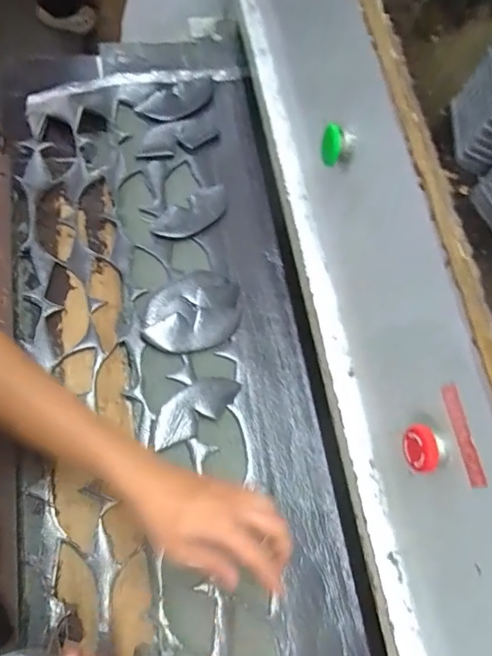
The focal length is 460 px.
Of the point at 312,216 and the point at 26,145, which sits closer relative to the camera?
the point at 312,216

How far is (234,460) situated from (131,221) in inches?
16.12

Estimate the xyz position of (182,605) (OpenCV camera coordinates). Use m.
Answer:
(-0.071, 0.317, 0.476)

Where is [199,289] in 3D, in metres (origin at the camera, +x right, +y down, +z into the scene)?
(-0.070, -0.052, 0.674)

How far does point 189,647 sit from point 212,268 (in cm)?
50.7

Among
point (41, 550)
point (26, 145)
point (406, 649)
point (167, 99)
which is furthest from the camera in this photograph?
point (167, 99)

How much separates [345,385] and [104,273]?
384 mm

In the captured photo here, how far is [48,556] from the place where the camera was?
0.480 m

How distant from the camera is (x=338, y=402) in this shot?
0.540 meters

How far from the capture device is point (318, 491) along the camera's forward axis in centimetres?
56.9

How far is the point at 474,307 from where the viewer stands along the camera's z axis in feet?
1.138

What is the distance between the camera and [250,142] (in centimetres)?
80.4

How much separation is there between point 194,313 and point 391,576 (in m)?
0.404

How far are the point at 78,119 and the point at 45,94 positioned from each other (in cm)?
9.4

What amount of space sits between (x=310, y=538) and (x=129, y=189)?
1.983ft

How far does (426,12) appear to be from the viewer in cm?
49.2

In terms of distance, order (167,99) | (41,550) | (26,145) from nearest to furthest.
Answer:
(41,550) → (26,145) → (167,99)

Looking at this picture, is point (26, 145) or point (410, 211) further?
point (26, 145)

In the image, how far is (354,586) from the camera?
52.4 centimetres

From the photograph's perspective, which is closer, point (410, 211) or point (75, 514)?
point (410, 211)

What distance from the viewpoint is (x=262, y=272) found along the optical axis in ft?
2.380

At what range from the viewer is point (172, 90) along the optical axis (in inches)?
34.78

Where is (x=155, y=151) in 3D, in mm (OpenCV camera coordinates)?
(-153, -283, 790)
